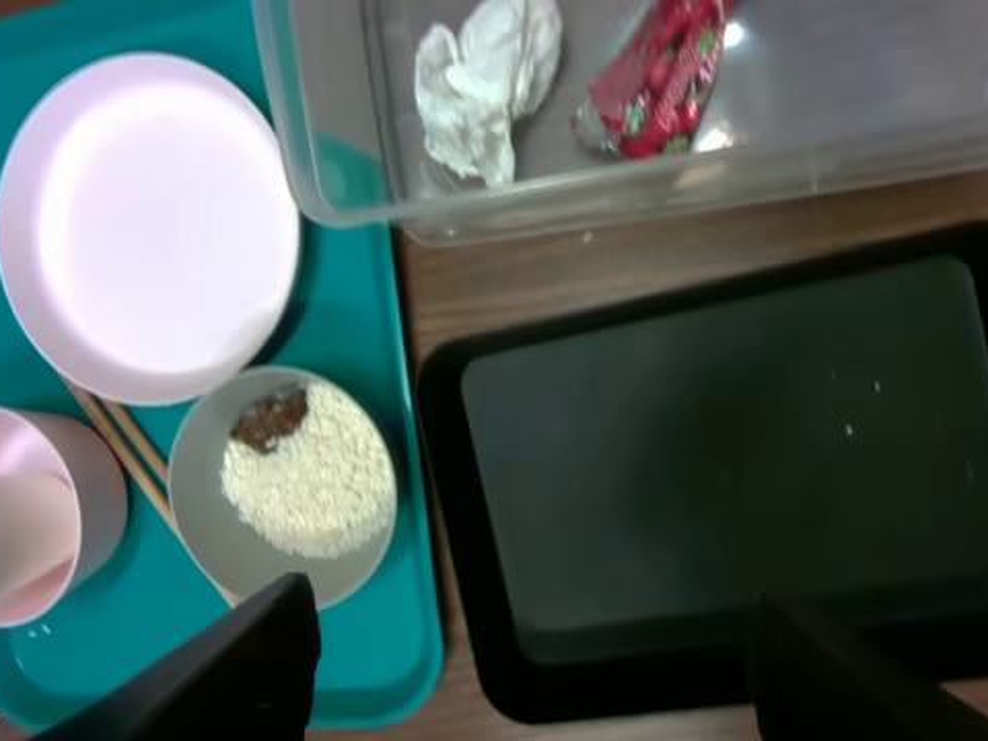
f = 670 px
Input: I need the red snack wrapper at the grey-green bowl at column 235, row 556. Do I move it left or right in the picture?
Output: left
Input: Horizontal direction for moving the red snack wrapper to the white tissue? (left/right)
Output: left
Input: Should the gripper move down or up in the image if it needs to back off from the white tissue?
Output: down
